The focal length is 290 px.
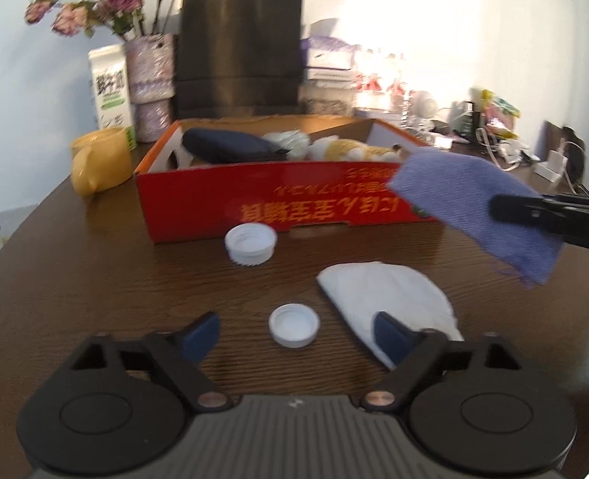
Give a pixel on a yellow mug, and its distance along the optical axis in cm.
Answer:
(102, 166), 32.6 cm

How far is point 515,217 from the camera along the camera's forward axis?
0.453 feet

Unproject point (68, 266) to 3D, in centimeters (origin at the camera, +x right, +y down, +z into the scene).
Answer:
(-21.9, 2.5, 21.3)

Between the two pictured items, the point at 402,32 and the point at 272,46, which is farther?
the point at 402,32

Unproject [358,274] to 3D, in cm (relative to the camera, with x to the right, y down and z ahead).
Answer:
(4.7, 2.6, 20.6)

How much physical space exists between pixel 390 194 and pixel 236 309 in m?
0.179

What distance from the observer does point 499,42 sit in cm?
59.5

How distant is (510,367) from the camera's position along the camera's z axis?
6.7cm

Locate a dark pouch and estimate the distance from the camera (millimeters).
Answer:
[230, 147], 223 millimeters

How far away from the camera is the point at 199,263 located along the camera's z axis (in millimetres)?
229

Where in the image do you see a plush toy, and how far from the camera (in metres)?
(352,150), 0.317 metres

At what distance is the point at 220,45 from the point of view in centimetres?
47.2

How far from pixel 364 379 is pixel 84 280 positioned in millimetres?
236

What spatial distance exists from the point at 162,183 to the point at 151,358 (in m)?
0.170

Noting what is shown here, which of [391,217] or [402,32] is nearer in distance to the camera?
[391,217]

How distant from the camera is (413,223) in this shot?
0.971ft

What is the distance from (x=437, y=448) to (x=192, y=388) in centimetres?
5.8

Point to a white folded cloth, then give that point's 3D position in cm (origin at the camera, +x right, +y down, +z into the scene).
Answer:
(387, 291), at (6.5, 3.6, 19.2)

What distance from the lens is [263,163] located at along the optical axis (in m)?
0.223

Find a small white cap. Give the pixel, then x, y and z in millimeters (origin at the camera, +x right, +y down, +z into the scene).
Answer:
[294,328], at (0, 55, 170)

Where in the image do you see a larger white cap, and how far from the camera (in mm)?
(251, 242), 228 mm

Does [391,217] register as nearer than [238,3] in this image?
Yes

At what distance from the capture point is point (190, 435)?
0.044 metres
